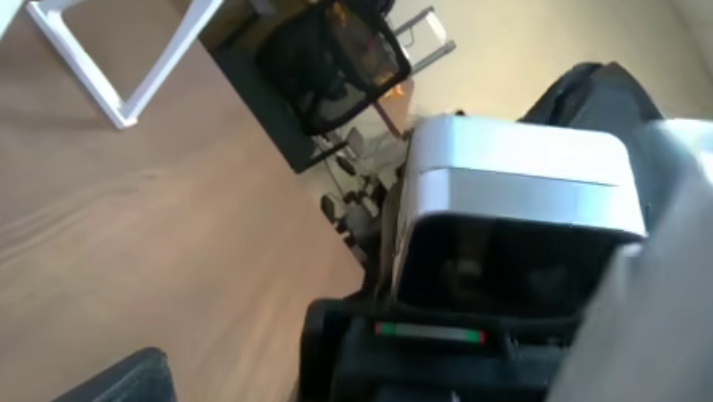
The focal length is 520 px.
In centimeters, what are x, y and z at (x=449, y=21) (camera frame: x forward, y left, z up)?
(396.0, -72.4, 139.9)

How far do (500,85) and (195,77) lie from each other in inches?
141.99

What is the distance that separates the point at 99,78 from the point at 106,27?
0.437 ft

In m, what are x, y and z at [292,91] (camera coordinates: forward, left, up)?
(2.195, 0.267, 0.463)

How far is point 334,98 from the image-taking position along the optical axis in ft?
7.20

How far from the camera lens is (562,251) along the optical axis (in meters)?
0.10

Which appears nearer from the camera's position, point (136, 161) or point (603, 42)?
point (136, 161)

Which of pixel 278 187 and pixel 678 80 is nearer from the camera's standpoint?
pixel 278 187

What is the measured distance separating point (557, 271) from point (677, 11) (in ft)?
16.23

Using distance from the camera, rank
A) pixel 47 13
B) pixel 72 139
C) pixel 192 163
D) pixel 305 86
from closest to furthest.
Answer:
pixel 72 139
pixel 47 13
pixel 192 163
pixel 305 86

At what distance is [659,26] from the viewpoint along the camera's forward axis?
4037mm

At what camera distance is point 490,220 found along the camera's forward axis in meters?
0.09

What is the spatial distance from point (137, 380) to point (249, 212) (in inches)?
28.64

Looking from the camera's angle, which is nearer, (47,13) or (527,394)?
(527,394)

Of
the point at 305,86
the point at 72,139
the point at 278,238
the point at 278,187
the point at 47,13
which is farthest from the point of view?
the point at 305,86

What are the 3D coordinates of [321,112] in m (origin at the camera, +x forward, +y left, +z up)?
(2.211, 0.146, 0.379)

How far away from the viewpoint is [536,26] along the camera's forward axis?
3994 millimetres

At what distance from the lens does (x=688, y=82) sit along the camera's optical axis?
162.96 inches

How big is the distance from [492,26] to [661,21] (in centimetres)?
141.7

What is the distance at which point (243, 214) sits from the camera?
2.577 feet

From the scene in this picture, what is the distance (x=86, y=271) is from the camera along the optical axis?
49.7cm

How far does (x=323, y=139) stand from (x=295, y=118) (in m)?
0.15

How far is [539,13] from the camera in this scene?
396.9cm
